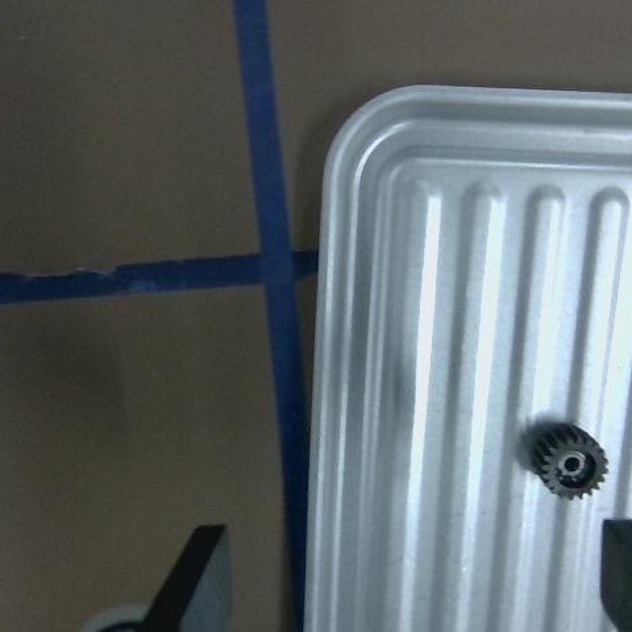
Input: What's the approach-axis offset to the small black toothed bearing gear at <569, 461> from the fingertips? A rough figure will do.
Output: 0.04 m
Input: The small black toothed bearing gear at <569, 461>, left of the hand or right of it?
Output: right
